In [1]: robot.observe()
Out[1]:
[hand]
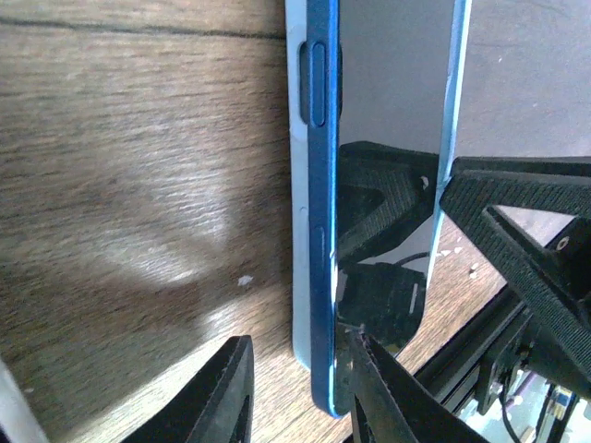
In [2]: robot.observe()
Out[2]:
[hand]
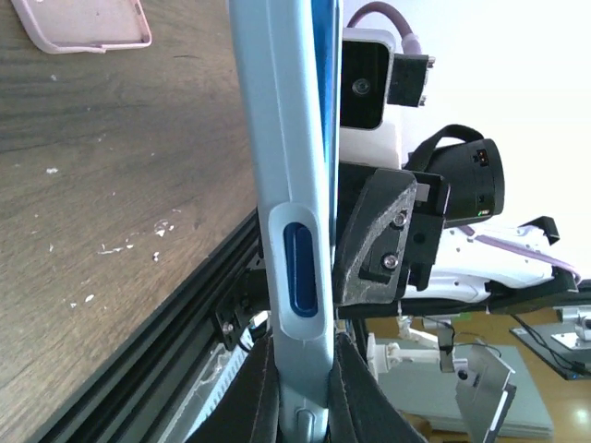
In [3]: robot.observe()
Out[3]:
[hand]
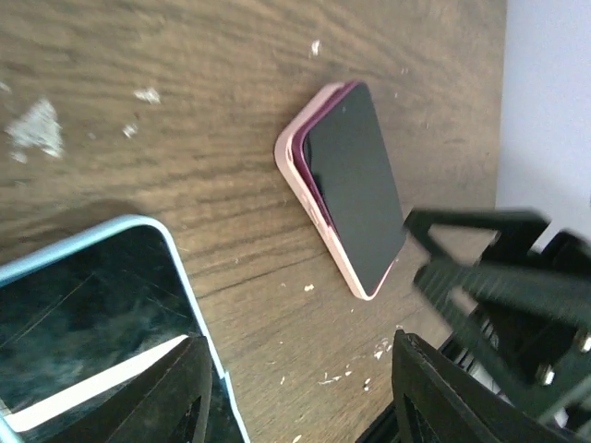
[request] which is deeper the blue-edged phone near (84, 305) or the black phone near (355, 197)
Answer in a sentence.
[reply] The black phone is the farther one.
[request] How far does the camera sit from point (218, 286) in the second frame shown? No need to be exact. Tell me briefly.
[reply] About 485 millimeters from the camera.
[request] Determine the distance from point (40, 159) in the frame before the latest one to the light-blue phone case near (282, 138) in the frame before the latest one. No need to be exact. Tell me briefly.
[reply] About 286 millimeters apart.
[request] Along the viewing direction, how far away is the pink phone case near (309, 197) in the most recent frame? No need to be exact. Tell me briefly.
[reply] 211 millimeters.
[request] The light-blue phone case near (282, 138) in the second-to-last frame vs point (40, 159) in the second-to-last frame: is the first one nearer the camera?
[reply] Yes.
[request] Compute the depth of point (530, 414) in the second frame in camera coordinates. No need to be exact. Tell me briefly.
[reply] Maybe 3209 millimeters.
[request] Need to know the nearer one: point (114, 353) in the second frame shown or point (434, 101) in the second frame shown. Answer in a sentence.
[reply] Pretty sure it's point (114, 353) in the second frame shown.
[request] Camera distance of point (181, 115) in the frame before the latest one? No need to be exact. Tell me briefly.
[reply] 459 millimeters from the camera.
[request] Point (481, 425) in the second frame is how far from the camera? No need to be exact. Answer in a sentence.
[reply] That's 742 millimeters.
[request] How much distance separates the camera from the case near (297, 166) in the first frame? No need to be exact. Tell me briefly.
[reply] Close to 96 millimeters.
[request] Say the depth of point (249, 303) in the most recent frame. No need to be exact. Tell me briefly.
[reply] About 200 millimeters.
